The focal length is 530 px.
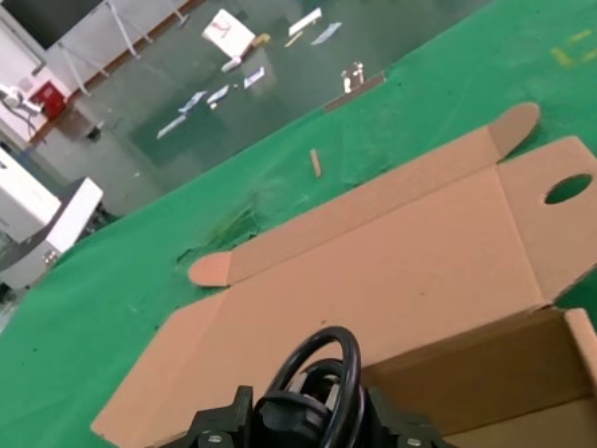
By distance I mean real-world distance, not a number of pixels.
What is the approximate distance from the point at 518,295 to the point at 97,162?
451.6cm

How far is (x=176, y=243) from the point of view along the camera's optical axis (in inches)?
22.36

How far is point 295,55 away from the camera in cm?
327.3

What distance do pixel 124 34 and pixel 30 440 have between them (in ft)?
25.685

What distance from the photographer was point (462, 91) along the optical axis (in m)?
0.442

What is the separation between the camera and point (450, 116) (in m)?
0.427

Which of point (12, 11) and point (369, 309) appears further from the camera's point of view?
point (12, 11)

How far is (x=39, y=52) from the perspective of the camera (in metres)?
7.547

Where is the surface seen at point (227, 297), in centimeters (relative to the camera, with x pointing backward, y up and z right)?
(-42.3, -5.9, -5.7)

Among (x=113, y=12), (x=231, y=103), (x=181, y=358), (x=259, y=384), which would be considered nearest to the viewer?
(x=259, y=384)

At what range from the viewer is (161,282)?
526 millimetres

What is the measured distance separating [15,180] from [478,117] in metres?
2.931

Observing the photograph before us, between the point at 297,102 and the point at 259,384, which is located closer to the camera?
the point at 259,384

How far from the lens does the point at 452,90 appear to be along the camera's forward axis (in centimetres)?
45.2

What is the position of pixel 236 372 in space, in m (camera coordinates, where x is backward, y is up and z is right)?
(-0.301, -0.084, -0.035)

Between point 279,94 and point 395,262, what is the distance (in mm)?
2736

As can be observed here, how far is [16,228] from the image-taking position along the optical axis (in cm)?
285.1

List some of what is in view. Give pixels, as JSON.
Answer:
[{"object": "cord", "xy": [290, 432]}]
